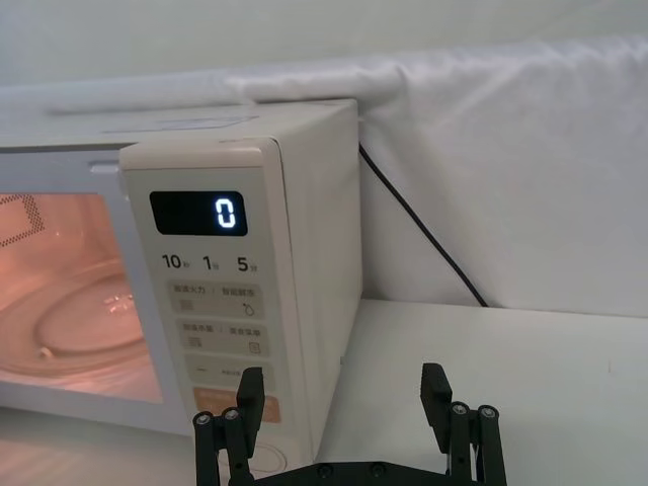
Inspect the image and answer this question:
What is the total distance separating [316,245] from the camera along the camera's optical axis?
0.891ft

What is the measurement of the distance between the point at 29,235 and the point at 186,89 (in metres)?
0.278

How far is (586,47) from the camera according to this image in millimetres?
362

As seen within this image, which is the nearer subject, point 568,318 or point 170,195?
point 170,195

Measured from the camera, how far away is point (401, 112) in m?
0.426

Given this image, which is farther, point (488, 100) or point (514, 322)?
point (514, 322)

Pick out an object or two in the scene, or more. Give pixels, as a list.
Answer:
- black power cord (428, 236)

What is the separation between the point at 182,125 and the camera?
28.1 cm

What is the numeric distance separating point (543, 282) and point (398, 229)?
18.0 centimetres

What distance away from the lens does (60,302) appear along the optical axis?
18.11 inches

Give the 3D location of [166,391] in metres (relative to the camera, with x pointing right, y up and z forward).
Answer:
(-0.105, -0.098, 0.265)

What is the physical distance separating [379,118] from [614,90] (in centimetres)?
22.0

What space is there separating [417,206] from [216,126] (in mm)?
282

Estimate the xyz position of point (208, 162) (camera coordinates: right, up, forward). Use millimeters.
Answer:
(-55, 40, 191)

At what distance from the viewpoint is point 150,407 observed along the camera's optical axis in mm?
304

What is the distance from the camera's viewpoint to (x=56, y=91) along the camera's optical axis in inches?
20.54

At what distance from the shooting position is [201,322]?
23.3 centimetres
